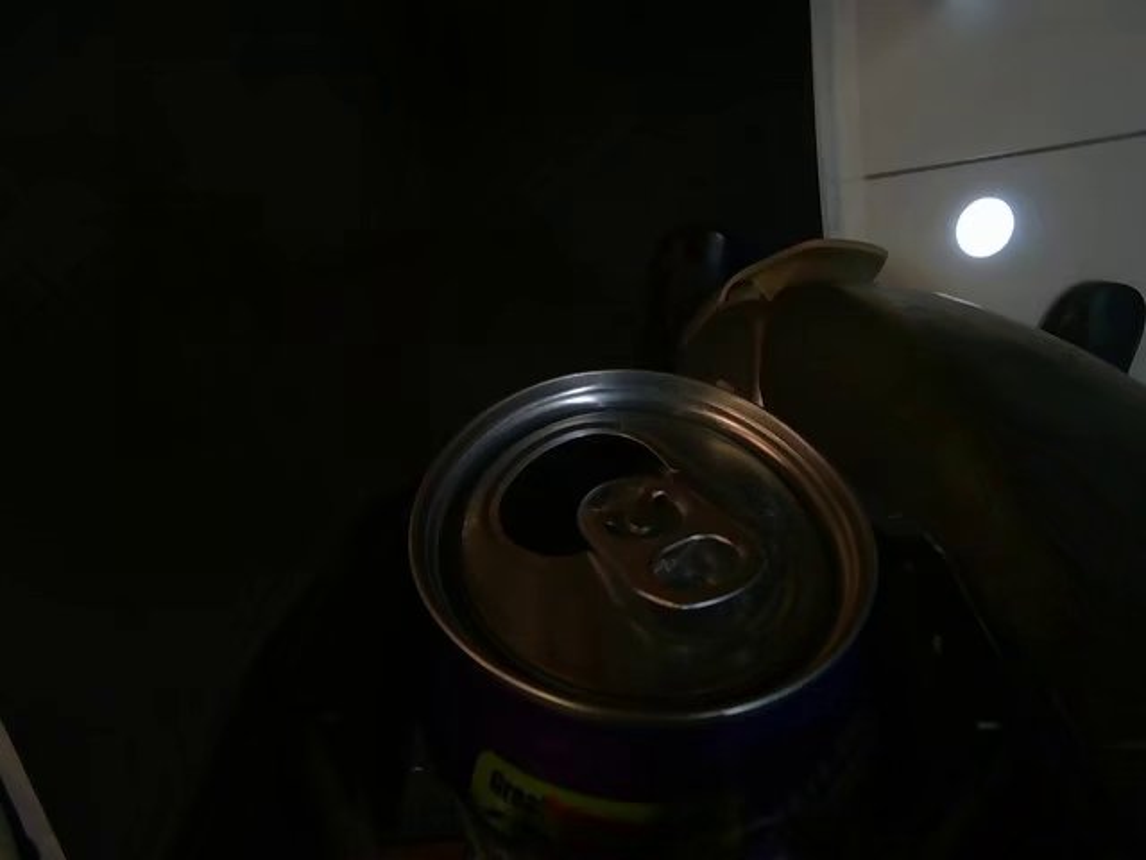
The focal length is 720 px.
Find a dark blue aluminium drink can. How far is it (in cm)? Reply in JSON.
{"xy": [641, 559], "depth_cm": 7.5}
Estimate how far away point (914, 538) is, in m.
0.08
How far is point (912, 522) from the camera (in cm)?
8.0
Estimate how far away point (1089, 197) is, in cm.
51.8
